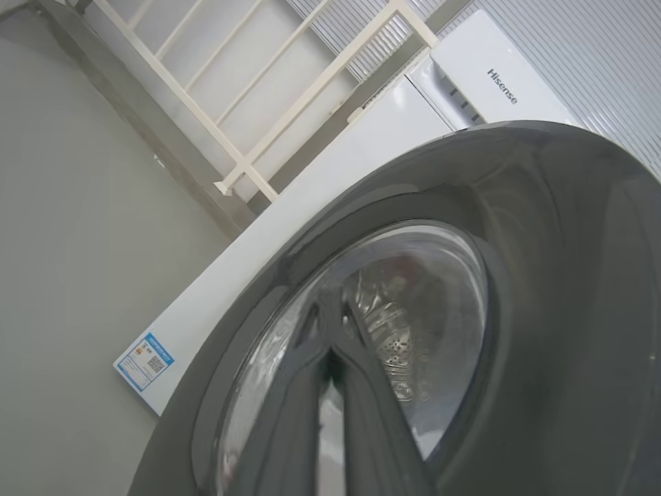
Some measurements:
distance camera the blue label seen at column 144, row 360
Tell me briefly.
60.4 cm from the camera.

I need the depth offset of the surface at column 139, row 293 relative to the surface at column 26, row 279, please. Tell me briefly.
My estimate is 18.3 cm.

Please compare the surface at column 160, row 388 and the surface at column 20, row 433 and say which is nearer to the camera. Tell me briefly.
The surface at column 20, row 433, I think.

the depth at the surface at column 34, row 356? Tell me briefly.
Roughly 55.2 cm from the viewpoint.

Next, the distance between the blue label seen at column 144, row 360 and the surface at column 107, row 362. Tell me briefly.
Close to 10.6 cm.

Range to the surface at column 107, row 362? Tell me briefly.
I'd say 64.5 cm.

